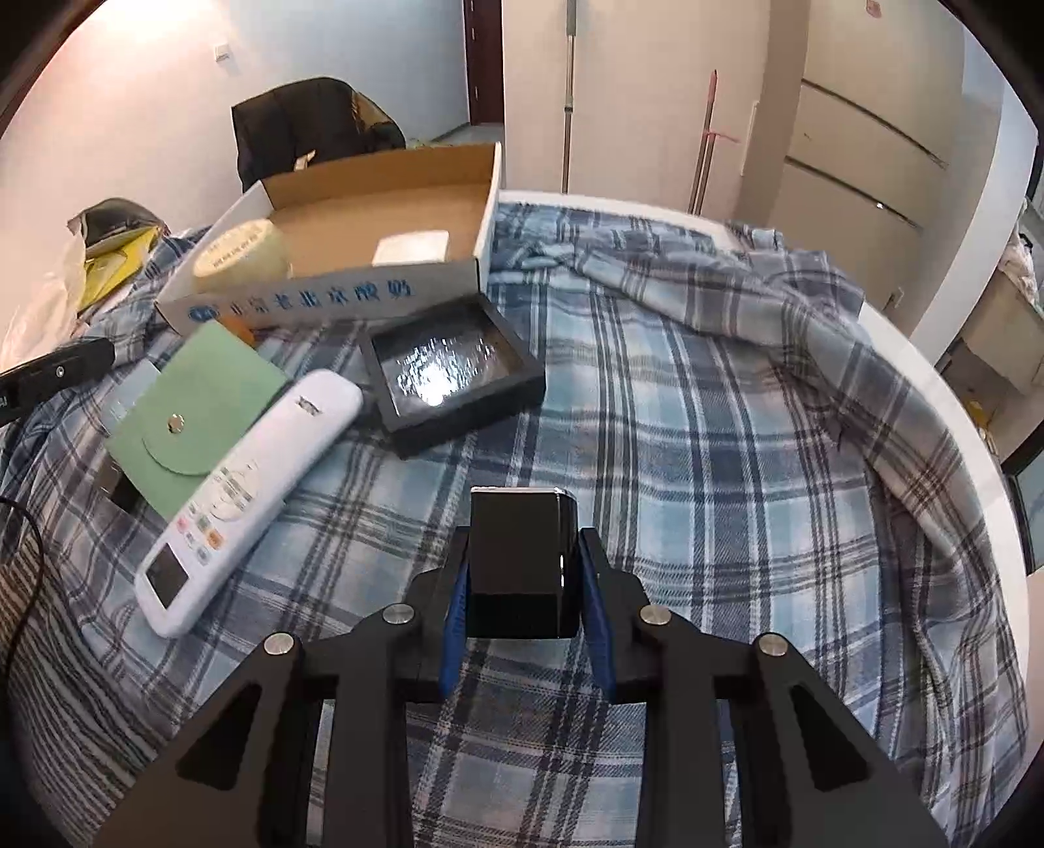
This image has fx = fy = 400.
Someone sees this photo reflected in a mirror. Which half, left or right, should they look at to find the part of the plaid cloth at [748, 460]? left
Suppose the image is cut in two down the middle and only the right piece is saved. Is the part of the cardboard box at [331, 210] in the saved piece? no
